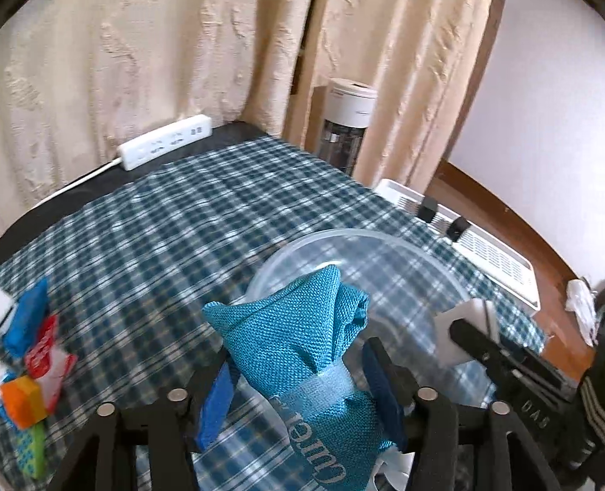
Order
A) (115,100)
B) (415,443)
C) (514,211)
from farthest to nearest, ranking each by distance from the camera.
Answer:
(514,211)
(115,100)
(415,443)

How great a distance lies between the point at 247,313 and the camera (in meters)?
0.105

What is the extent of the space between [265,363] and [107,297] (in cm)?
21.9

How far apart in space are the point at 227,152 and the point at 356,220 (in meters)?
0.257

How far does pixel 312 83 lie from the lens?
0.497 metres

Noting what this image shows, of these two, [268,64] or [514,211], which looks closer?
[268,64]

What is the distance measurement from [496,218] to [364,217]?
2.455 metres

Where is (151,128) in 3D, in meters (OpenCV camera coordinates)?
(-0.278, -0.226, 0.395)

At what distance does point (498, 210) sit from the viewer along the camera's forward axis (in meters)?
1.972

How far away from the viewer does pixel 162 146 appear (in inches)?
15.92

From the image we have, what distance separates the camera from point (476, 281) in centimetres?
29.1

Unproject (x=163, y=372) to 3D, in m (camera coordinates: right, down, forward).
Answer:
(-0.115, 0.101, 0.174)

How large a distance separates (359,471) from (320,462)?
16mm

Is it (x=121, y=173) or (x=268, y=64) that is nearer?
(x=121, y=173)

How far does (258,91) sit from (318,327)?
1.714 ft

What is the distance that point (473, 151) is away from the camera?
76.43 inches

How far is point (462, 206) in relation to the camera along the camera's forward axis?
2004 millimetres

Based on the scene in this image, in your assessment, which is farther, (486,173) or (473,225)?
(486,173)

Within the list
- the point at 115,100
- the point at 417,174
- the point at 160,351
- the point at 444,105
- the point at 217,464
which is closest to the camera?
the point at 217,464

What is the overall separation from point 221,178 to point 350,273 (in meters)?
0.233

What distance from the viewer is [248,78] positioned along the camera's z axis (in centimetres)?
45.4

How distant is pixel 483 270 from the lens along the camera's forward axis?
20.13 inches

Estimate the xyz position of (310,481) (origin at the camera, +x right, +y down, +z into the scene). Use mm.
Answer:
(5, 168, 131)
